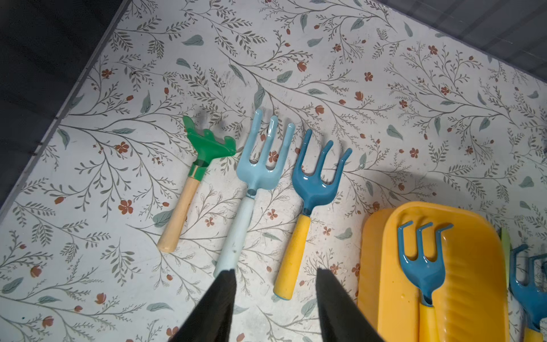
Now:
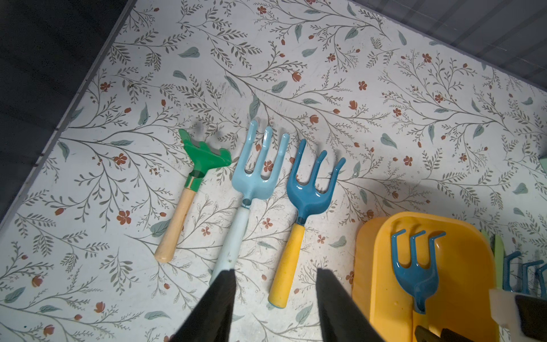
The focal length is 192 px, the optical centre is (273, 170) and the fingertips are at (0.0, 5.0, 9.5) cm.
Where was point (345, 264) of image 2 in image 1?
[351, 256]
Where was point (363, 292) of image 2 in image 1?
[370, 284]
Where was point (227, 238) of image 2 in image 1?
[232, 229]
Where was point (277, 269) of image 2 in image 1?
[283, 260]
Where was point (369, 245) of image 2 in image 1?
[376, 237]
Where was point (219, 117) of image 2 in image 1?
[223, 106]
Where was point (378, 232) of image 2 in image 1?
[386, 223]
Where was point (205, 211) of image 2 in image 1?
[209, 201]
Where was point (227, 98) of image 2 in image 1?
[231, 87]
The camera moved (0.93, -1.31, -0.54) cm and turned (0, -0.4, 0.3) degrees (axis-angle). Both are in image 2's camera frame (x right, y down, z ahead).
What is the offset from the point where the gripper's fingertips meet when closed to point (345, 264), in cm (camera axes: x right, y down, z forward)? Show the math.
In image 1: (351, 256)
Lens distortion: small
Without the rotation = (351, 256) rotated by (0, 0.4, -0.3) degrees = (353, 256)
Parallax in x = 353 - 345 = 8 px, too small to triangulate
Depth by eye ≈ 28.2 cm
Right of the camera ≈ 10.6 cm
Down from the camera ≈ 12.9 cm
From the fingertips = (right, down, depth) - fingertips = (10.6, 12.9, 28.2) - (0.0, 5.0, 9.5) = (10.6, 7.9, 18.7) cm
Between the fingers? no
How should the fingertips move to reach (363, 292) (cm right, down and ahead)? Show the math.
In image 1: (370, 284)
Lens distortion: small
Without the rotation = (370, 284) rotated by (0, 0.4, -0.3) degrees = (372, 284)
Parallax in x = 372 - 363 = 9 px, too small to triangulate
Depth by eye ≈ 24.5 cm
Right of the camera ≈ 11.6 cm
Down from the camera ≈ 14.5 cm
From the fingertips = (right, down, depth) - fingertips = (11.6, 14.5, 24.5) - (0.0, 5.0, 9.5) = (11.6, 9.5, 15.0) cm
Between the fingers? no
